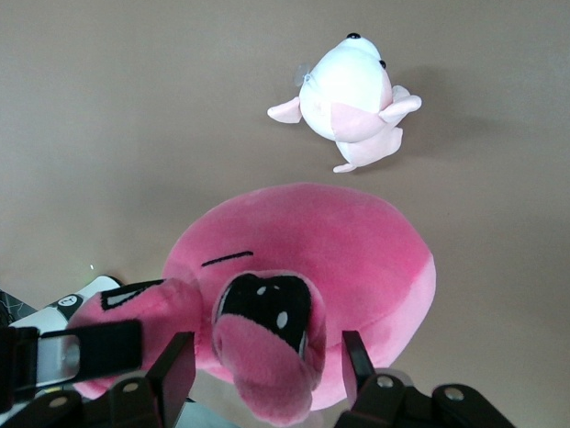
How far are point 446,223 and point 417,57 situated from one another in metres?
0.235

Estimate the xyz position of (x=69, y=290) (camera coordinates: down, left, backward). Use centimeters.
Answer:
(22.4, 63.1, -103.9)

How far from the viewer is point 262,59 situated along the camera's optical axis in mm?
578

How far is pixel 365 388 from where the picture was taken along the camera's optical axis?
0.353 feet

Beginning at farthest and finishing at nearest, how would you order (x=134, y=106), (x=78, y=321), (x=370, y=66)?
(x=134, y=106)
(x=370, y=66)
(x=78, y=321)

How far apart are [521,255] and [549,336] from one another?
0.406 feet

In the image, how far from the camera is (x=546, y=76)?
416 mm

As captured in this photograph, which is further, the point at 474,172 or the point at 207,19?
the point at 207,19

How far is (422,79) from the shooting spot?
0.478 meters

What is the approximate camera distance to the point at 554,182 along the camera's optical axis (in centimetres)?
43.9

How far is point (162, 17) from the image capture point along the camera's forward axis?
0.649 meters

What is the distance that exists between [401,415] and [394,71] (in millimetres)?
483

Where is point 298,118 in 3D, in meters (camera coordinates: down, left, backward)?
(-0.118, -0.017, -0.436)

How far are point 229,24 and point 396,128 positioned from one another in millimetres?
332

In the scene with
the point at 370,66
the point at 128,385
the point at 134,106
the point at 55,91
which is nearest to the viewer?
the point at 128,385

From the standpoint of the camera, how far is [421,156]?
504mm

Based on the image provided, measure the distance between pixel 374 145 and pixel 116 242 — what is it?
0.693 m

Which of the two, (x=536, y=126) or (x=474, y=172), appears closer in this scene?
(x=536, y=126)

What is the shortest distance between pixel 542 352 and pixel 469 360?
0.326ft

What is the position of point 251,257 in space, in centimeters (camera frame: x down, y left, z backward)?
(2.8, 2.1, -22.7)

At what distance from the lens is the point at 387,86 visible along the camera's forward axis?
0.381 m

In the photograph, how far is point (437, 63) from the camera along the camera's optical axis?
46.5cm

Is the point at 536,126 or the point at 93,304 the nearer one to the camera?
the point at 93,304
